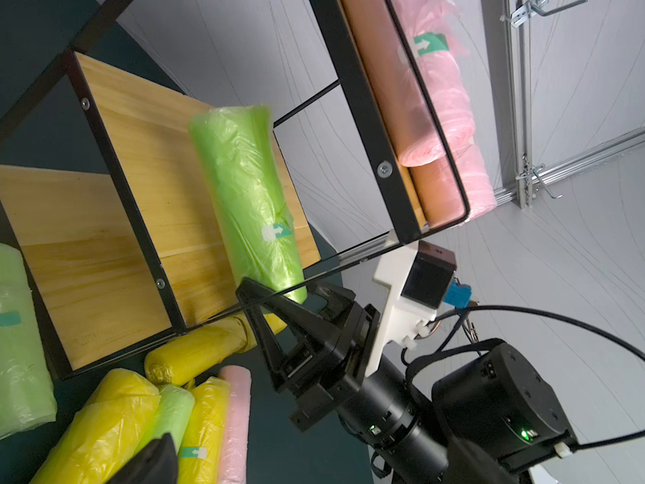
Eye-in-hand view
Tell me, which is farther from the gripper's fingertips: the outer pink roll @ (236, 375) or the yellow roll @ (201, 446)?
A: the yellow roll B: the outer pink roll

B: the outer pink roll

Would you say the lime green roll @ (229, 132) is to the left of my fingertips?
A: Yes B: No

A: Yes

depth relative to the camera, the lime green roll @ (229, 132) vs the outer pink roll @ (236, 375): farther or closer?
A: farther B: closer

B: closer

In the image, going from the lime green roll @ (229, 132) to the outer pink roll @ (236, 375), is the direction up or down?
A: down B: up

A: down

